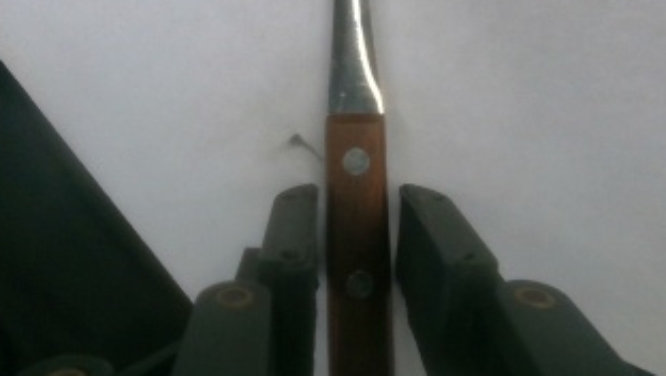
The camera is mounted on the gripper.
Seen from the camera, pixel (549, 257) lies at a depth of 11.2 cm.
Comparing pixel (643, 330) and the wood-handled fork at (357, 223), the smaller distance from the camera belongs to the wood-handled fork at (357, 223).
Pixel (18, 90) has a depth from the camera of 11.7 cm.
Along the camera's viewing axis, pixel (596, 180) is 11.1 cm out.
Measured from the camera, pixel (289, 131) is 11.3 cm away.
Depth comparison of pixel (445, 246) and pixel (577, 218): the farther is pixel (577, 218).
